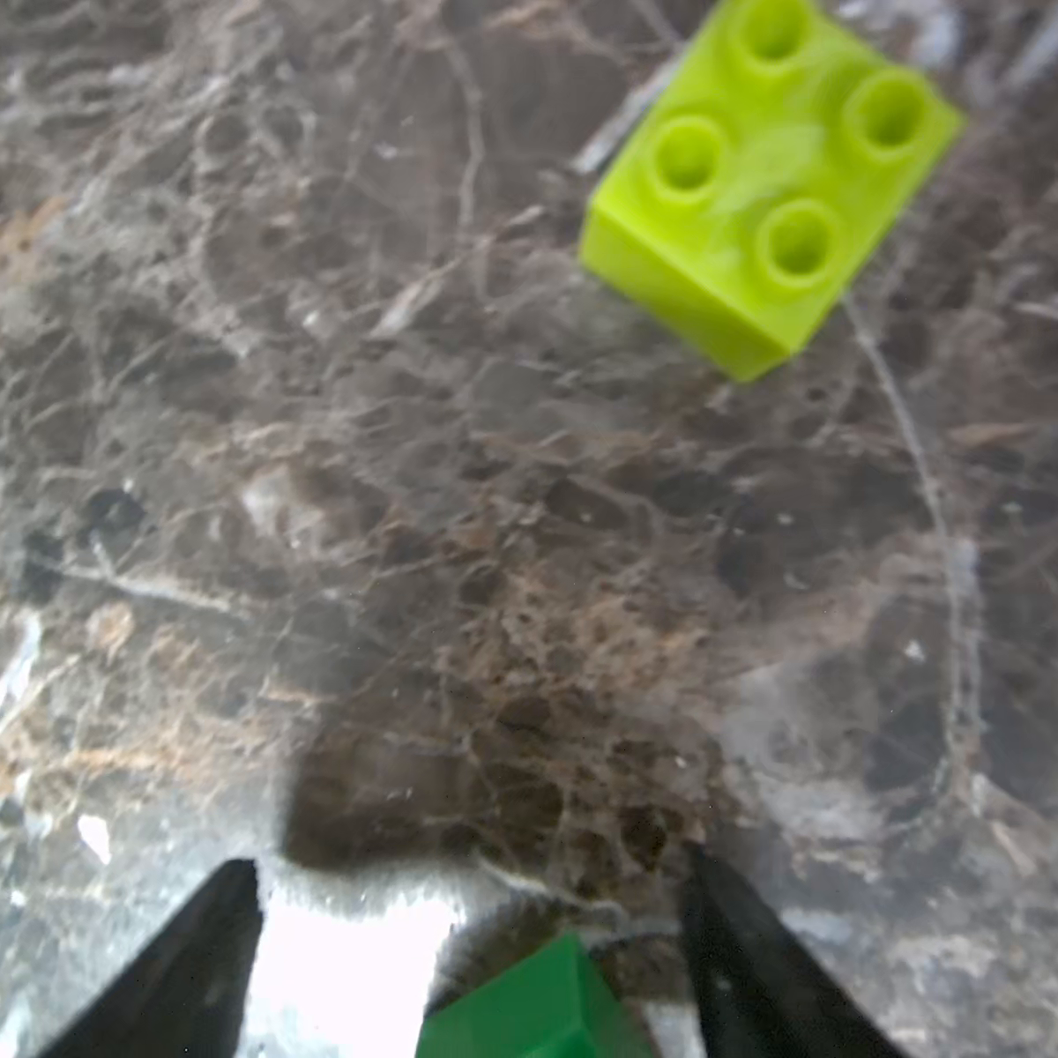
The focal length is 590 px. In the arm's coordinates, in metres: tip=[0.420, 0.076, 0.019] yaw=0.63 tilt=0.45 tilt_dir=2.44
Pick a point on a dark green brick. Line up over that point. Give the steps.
Dark green brick: at (534, 1007)
Going straight down, the gripper lands at: (472, 862)
Offset right in the image ≈ 0.011 m
Offset up in the image ≈ -0.014 m
Image right, in the arm's axes = (cos(yaw), sin(yaw)) = (cos(0.63), sin(0.63)) = (0.808, 0.589)
Image up, in the arm's axes = (-sin(yaw), cos(yaw)) = (-0.589, 0.808)
Move = offset right × image right + offset up × image up = 0.011 × (0.808, 0.589) + (-0.014) × (-0.589, 0.808) = (0.017, -0.005) m
Goal = tip + move = (0.420, 0.076) + (0.017, -0.005) = (0.437, 0.071) m
Length of the move = √(0.017² + (-0.005)²) = 0.018 m
Lined up before moving (within 0.02 m)? 0.018 < 0.02, so yes
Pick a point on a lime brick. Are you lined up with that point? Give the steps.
Lime brick: at (771, 183)
Going straight down, the gripper lands at: (472, 862)
Offset right in the image ≈ 0.038 m
Offset up in the image ≈ 0.093 m
Image right, in the arm's axes = (cos(yaw), sin(yaw)) = (cos(0.63), sin(0.63)) = (0.808, 0.589)
Image up, in the arm's axes = (-sin(yaw), cos(yaw)) = (-0.589, 0.808)
Move = offset right × image right + offset up × image up = 0.038 × (0.808, 0.589) + 0.093 × (-0.589, 0.808) = (-0.024, 0.098) m
Goal = tip + move = (0.420, 0.076) + (-0.024, 0.098) = (0.396, 0.174) m
Length of the move = √((-0.024)² + 0.098²) = 0.101 m
Lined up (within 0.02 m)? 0.101 ≥ 0.02, so no
